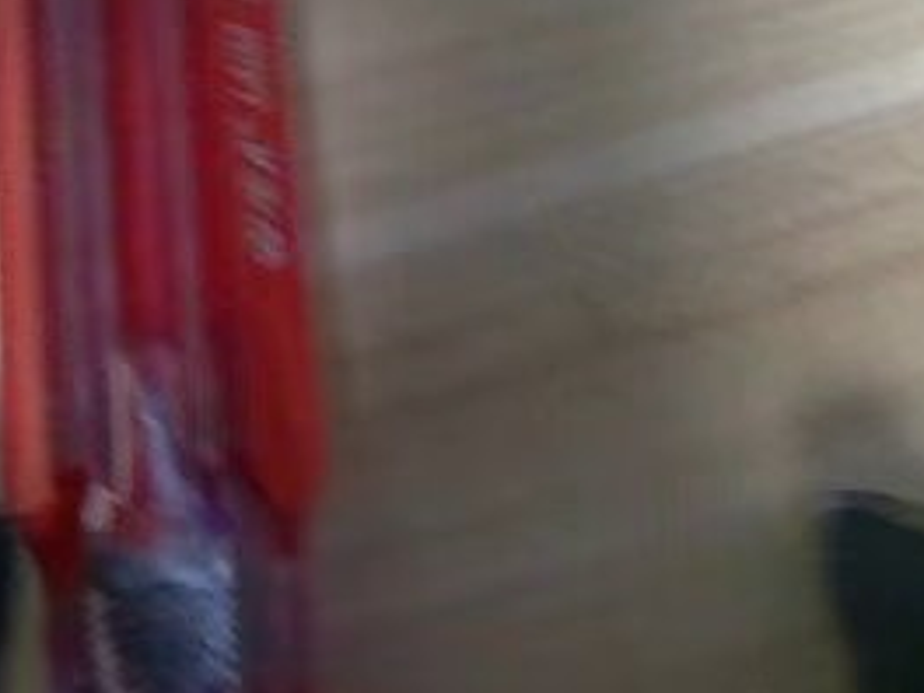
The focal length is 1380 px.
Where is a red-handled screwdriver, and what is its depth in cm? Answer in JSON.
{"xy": [162, 285], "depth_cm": 10.0}
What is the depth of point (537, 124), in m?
0.121
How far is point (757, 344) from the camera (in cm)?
11.3
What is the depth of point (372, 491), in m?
0.113
